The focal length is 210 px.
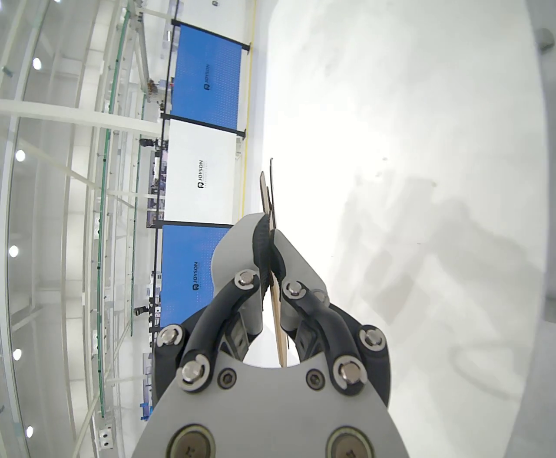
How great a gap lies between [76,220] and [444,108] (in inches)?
218.90

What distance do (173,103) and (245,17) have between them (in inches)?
78.32

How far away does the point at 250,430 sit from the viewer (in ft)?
0.159

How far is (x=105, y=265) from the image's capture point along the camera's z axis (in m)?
4.458

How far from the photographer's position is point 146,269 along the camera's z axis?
4793 millimetres

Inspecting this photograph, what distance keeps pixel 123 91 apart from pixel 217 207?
4.245 metres

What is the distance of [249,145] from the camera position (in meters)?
2.833

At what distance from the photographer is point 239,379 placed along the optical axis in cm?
5.9

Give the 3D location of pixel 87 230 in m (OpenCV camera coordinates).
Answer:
(-3.766, -0.093, 4.102)

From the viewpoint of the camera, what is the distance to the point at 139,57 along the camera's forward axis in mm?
4625

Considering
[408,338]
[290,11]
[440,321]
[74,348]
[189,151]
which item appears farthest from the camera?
[74,348]

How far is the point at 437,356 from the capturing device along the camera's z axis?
0.661 feet

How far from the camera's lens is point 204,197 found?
2.838 meters

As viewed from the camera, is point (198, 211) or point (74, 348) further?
point (74, 348)

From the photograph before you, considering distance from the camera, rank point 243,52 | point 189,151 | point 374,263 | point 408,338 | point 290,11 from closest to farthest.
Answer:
point 408,338
point 374,263
point 290,11
point 189,151
point 243,52

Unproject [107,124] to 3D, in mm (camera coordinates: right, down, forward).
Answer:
(-2197, -1493, 2661)

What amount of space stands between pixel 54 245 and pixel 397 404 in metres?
5.537

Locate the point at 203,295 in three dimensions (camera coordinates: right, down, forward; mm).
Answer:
(-927, 838, 2876)

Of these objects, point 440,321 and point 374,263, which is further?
point 374,263

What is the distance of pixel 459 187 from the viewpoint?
193 mm

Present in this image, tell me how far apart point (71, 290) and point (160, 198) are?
11.003 ft

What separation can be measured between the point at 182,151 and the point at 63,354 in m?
4.676

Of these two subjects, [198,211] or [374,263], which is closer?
[374,263]
